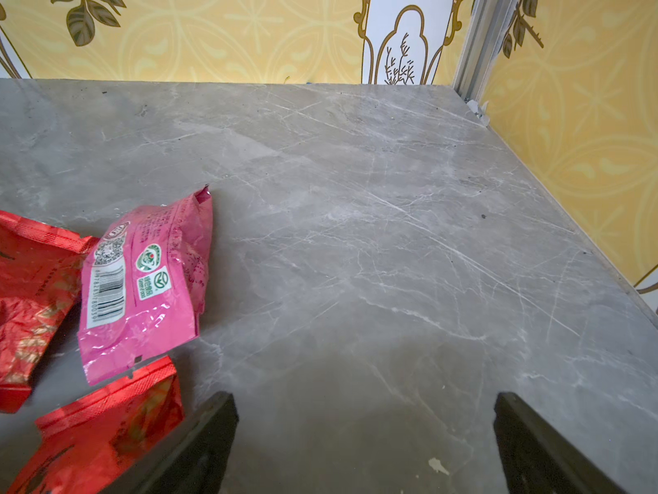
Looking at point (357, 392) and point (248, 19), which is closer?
point (357, 392)

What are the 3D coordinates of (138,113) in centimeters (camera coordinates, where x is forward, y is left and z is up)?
(33.4, 20.8, 13.8)

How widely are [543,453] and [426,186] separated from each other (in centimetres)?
23.5

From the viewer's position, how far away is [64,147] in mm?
290

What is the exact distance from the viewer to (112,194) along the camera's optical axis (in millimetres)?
250

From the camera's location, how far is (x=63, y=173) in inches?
10.45

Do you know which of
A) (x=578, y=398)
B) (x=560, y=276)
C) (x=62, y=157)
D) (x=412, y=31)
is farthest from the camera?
(x=412, y=31)

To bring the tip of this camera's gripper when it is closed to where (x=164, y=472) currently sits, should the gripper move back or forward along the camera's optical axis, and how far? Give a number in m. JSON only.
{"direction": "back", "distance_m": 0.026}

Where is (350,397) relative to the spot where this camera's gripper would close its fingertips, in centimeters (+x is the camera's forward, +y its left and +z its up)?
(5.8, -0.1, -2.6)

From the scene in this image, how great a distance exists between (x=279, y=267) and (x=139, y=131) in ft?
0.750

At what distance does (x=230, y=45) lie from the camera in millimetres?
398

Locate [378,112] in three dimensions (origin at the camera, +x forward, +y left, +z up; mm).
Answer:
(366, -69, 168)

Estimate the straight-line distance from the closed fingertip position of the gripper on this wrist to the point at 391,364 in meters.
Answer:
0.075

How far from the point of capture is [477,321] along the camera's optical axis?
18.0cm

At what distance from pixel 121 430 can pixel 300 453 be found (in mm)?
77

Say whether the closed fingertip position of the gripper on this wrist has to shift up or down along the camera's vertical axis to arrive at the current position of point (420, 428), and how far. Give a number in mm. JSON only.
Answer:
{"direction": "down", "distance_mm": 39}

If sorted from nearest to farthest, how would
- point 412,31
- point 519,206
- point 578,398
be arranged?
1. point 578,398
2. point 519,206
3. point 412,31

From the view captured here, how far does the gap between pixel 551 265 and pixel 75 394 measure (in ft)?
1.055

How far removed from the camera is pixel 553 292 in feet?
0.636

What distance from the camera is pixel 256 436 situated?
0.466 ft

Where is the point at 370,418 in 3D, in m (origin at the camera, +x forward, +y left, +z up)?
(0.146, -0.023, -0.085)

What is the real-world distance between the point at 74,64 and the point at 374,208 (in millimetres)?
440

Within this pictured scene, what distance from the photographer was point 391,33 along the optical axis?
1.325 ft

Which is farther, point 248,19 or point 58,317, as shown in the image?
point 248,19

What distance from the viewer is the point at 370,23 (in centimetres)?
39.3

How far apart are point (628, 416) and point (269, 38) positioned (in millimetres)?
511
